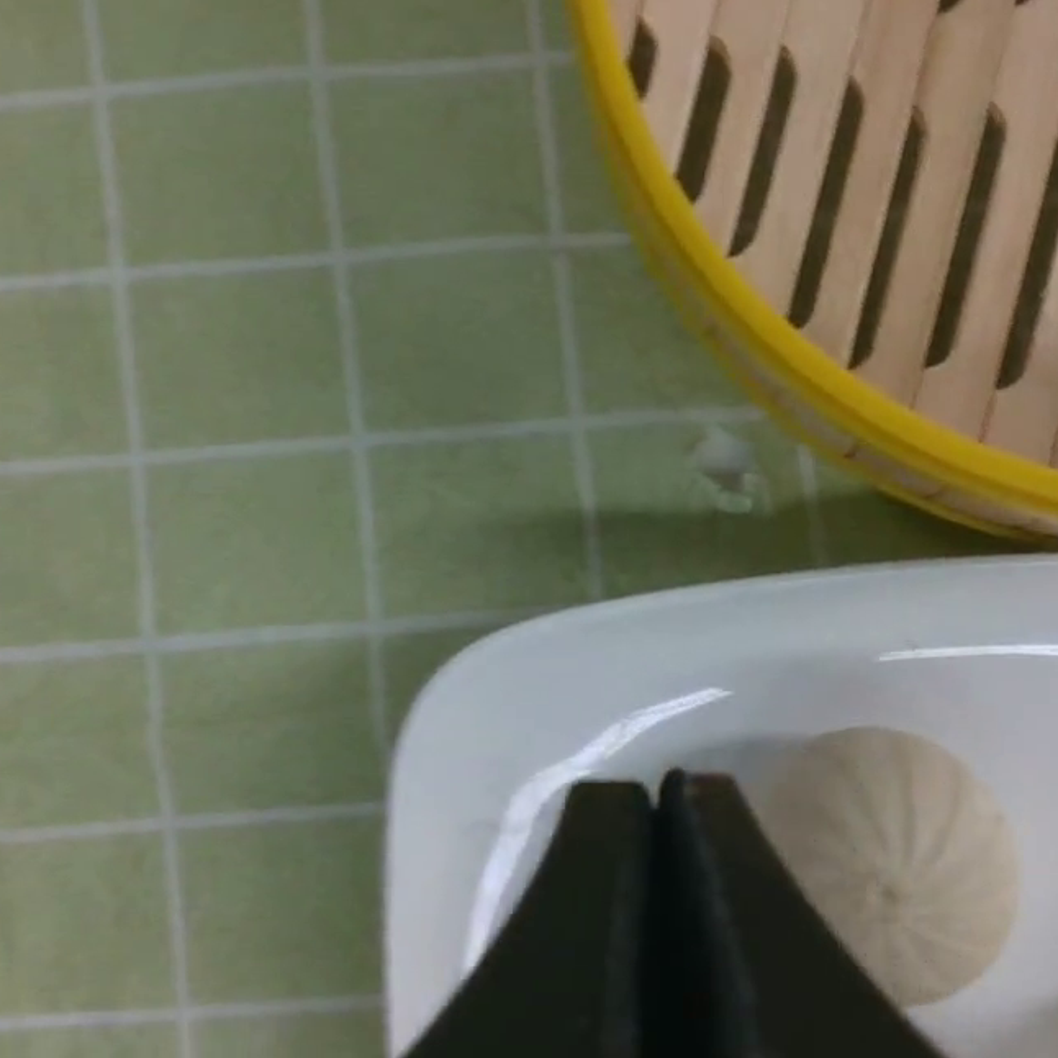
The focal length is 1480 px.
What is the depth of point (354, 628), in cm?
31.7
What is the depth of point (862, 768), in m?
0.275
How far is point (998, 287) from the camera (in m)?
0.289
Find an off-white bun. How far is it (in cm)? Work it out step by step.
Position in the image: (908, 859)
Opposite edges: (824, 736), (985, 969)
Size in pixels = sqrt((985 - 824)**2 + (969 - 736)**2) = 283 px
Actual size ~ 5.0 cm
Distance = focal length * actual size / size in pixels = 1480 * 5.0 / 283 = 26.1 cm
